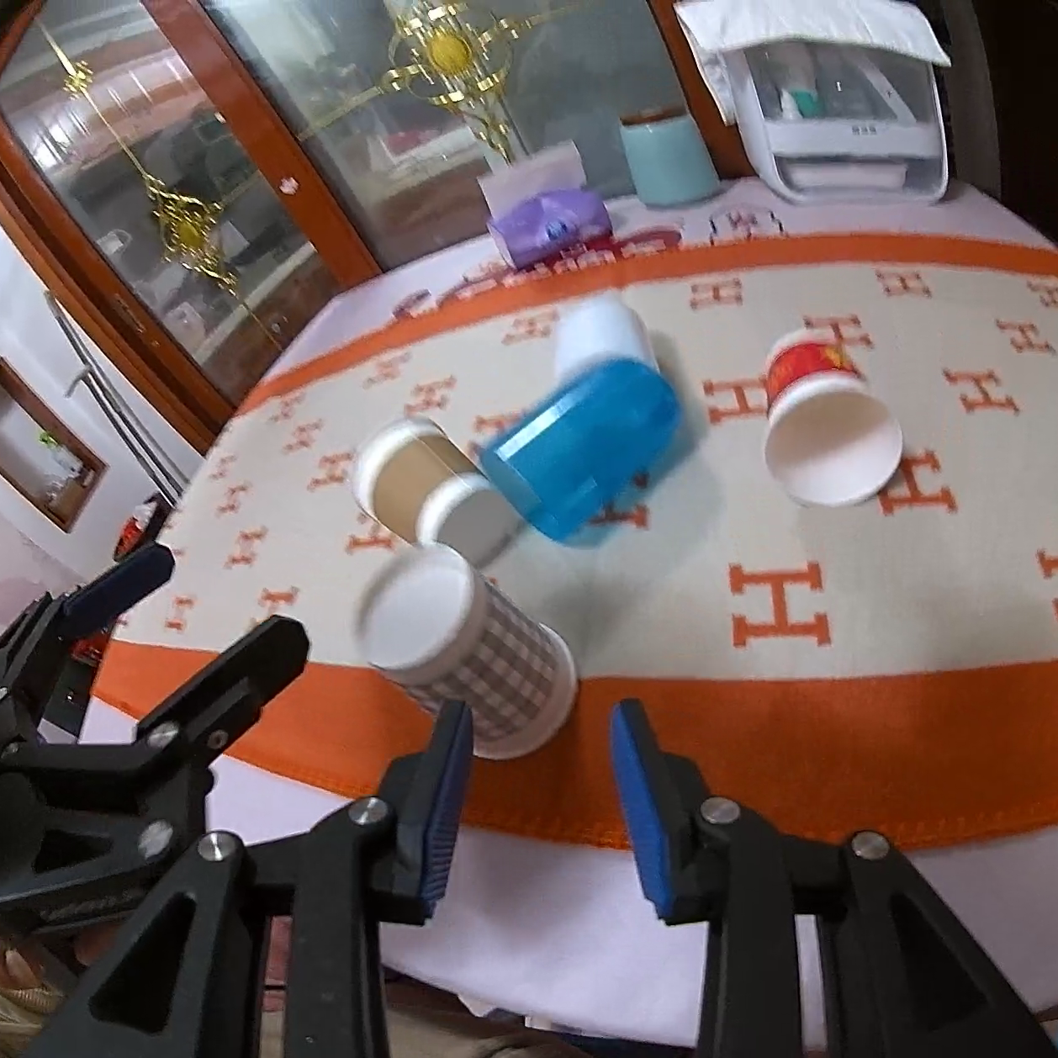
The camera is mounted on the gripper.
in the photo, does the plaid paper cup near <438, 632> have to go down or up to get to the blue tumbler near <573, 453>? up
Does the plaid paper cup near <438, 632> have a width smaller than 4 centimeters? Return a boolean. False
What is the camera-frame offset (left/right, up/down, forward/back) of the blue tumbler near <573, 453> relative to the red paper cup near <835, 441>? Give it in centimetres. Use signs: + is right and up and forward. -13.3, -0.7, 2.7
Which way across the photo must the plaid paper cup near <438, 632> be dragged so that it reaches the red paper cup near <835, 441>? Answer right or left. right
